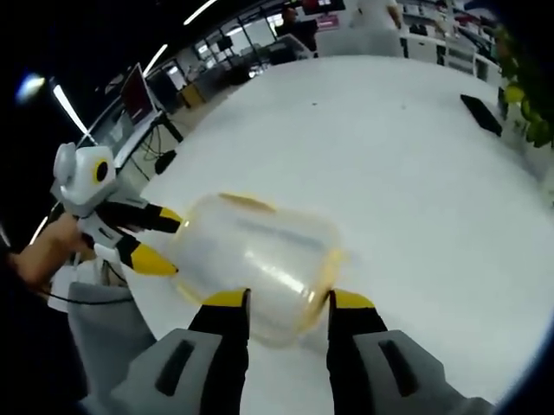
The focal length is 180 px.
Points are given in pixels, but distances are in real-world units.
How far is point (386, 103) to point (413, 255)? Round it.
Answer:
~33 centimetres
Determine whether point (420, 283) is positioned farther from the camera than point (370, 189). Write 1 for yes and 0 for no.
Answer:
0
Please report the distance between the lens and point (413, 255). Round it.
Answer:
~16 centimetres
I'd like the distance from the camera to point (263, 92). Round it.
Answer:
~56 centimetres
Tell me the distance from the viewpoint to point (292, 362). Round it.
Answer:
~14 centimetres
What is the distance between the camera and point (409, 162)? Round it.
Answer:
~21 centimetres
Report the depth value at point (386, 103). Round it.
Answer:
~30 centimetres
